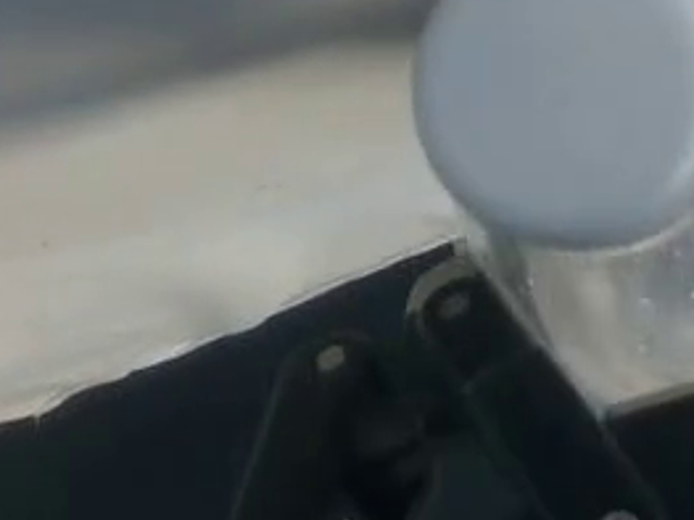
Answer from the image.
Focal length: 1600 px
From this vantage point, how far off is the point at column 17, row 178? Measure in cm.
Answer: around 26.8 cm
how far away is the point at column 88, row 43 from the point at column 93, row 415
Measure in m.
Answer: around 0.730 m
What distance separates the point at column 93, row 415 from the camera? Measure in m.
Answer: around 0.916 m
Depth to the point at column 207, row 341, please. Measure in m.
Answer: around 0.884 m
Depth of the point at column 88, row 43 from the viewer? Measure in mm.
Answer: around 203 mm
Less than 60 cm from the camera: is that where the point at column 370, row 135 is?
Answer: yep
